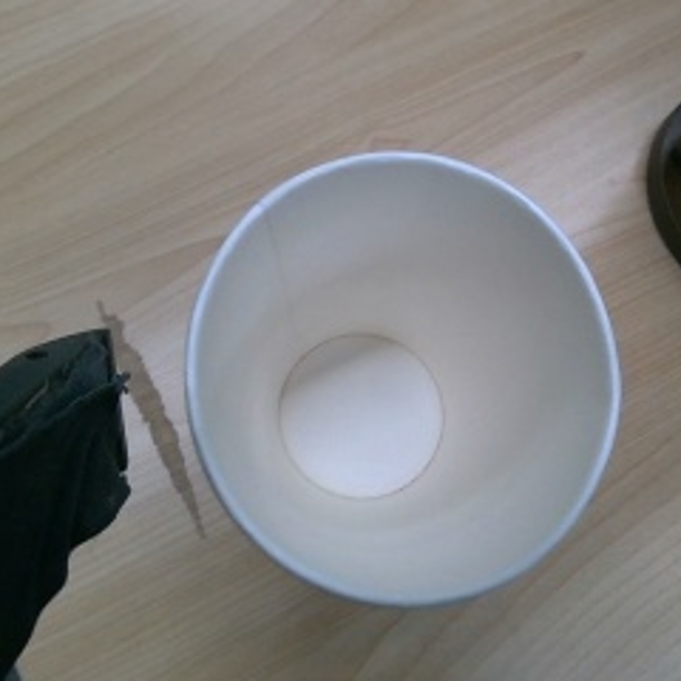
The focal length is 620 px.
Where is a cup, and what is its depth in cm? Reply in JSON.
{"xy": [401, 361], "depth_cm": 23.1}
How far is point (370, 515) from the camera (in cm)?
19.0
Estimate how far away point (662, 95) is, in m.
0.270
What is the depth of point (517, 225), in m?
0.134
